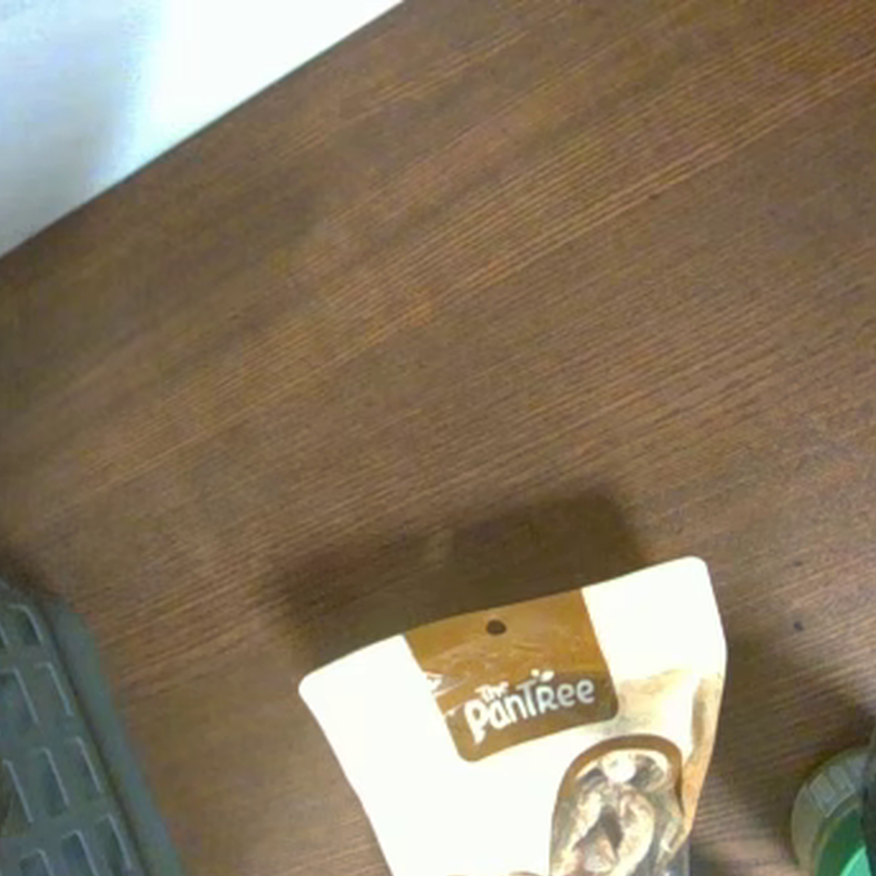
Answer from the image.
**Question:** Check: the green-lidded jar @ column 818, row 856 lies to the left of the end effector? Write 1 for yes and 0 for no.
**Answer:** 0

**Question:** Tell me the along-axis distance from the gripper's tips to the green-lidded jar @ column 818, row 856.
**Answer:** 0.122 m

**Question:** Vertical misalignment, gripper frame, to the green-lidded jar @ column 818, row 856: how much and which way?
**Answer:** down 0.162 m

